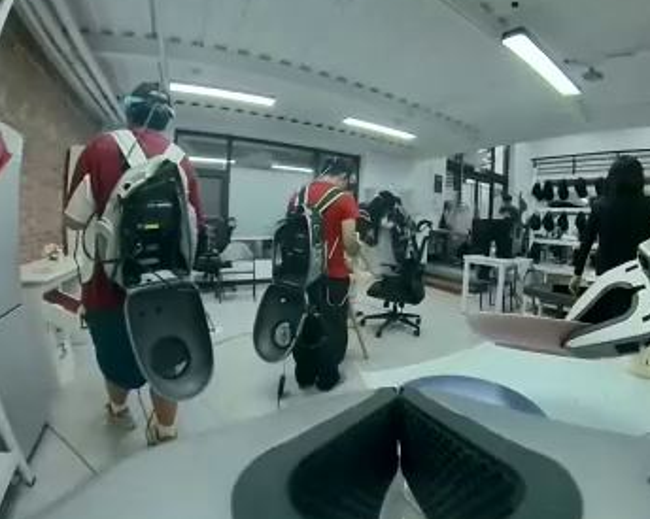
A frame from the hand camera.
<question>Estimate the camera's range to the point at (216, 59).</question>
<answer>2.66 m.</answer>
<question>From the camera's point of view, is the point at (299, 321) or the point at (223, 40) farther away?</question>
<answer>The point at (223, 40).</answer>
<question>Report the depth value at the point at (288, 53).</question>
<answer>2.71 m.</answer>
<question>How far is the point at (297, 63) from where the picture was taken?</question>
<answer>2.88 m.</answer>
<question>Estimate the distance from the camera to the point at (477, 242).</question>
<answer>3.24 m.</answer>
<question>Estimate the real-world distance between the point at (299, 321) and the point at (477, 242).</question>
<answer>2.66 m.</answer>
<question>please estimate depth for the point at (584, 333)</question>
<answer>0.20 m.</answer>
